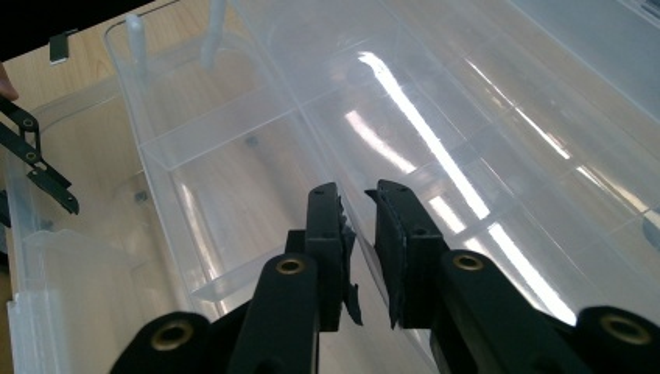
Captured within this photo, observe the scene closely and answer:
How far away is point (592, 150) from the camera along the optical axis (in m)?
0.31

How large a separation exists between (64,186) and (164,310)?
12.3cm

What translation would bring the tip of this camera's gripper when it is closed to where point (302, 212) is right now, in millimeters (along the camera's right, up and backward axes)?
(-33, -17, -195)

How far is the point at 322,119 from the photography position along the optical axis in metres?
0.34

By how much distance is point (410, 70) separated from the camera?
357 millimetres

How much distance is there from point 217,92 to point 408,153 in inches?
8.64

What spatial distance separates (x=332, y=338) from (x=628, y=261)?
0.791 feet

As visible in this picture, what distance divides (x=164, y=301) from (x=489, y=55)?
39.7 centimetres

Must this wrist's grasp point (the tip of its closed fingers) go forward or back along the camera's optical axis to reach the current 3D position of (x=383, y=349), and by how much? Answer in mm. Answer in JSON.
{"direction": "forward", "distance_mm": 142}

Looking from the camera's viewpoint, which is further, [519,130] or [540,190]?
[519,130]

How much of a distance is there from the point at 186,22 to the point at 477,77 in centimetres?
36.3

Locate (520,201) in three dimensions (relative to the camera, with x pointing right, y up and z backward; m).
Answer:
(0.164, -0.013, -0.289)

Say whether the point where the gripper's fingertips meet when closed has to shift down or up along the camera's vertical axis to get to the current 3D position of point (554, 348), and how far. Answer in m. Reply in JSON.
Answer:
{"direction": "down", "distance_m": 0.017}

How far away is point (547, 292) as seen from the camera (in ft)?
0.84

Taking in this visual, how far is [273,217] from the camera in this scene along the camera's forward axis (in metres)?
0.31

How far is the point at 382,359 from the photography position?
25.2 cm

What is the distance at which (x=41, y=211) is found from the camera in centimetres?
23.6

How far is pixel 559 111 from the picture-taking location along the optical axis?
0.32 meters

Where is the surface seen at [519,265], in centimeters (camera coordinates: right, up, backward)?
(15.0, -6.2, -26.7)

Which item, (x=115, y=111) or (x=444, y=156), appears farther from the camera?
(x=115, y=111)

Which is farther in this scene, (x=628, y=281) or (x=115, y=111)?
(x=115, y=111)

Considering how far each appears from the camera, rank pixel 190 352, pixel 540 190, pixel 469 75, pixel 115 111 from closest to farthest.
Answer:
1. pixel 190 352
2. pixel 540 190
3. pixel 469 75
4. pixel 115 111

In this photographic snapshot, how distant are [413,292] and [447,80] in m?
0.32

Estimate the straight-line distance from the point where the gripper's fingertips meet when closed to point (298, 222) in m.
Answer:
0.20

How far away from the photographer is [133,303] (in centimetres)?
28.6

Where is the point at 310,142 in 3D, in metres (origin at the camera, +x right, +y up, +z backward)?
(-0.019, 0.044, -0.334)

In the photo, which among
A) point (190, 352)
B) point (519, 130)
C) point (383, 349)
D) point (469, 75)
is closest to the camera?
point (190, 352)
